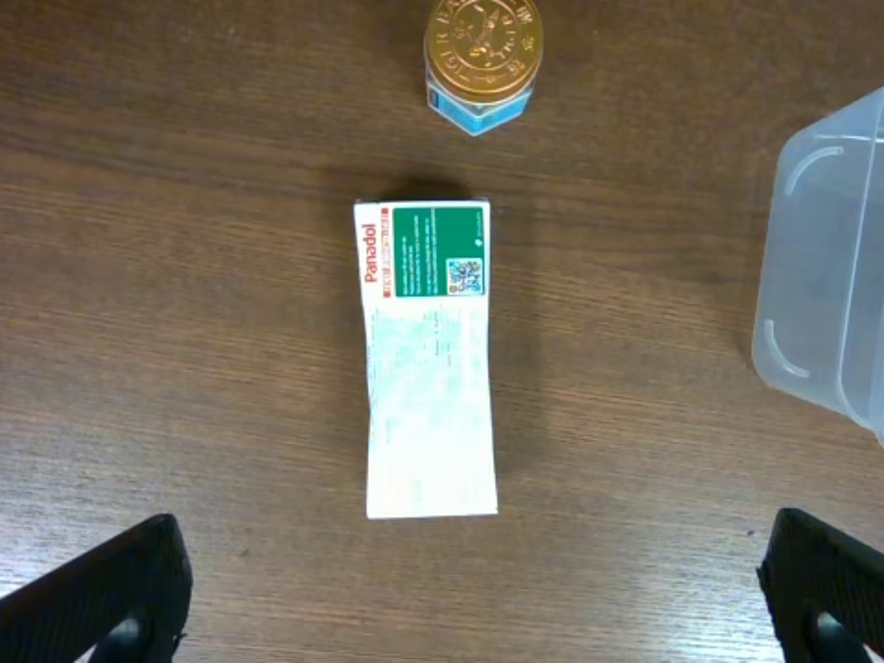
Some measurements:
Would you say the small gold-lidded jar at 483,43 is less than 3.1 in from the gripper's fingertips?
no
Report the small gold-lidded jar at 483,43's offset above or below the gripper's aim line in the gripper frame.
up: 2.8 in
